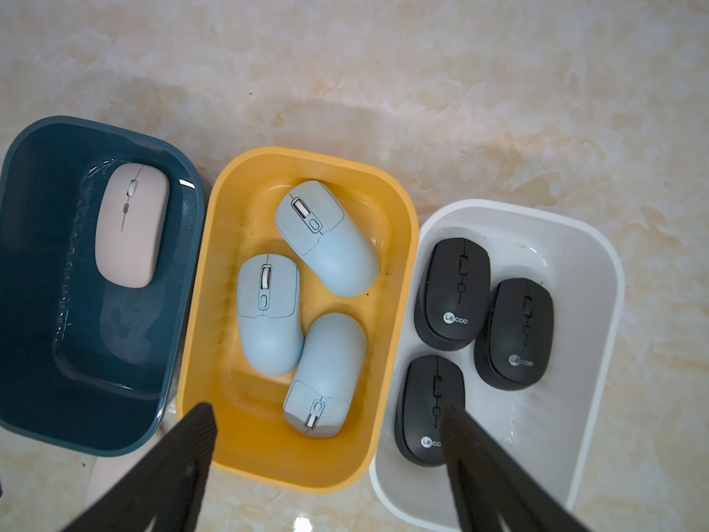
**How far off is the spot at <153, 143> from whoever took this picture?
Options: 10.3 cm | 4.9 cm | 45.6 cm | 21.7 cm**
21.7 cm

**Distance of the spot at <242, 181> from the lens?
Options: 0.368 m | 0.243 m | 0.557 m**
0.243 m

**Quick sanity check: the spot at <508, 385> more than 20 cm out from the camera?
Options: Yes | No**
Yes

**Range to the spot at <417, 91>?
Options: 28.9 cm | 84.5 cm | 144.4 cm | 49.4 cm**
28.9 cm

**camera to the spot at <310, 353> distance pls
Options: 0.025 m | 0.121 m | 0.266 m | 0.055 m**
0.266 m

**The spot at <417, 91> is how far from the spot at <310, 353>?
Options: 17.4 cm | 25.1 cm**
25.1 cm

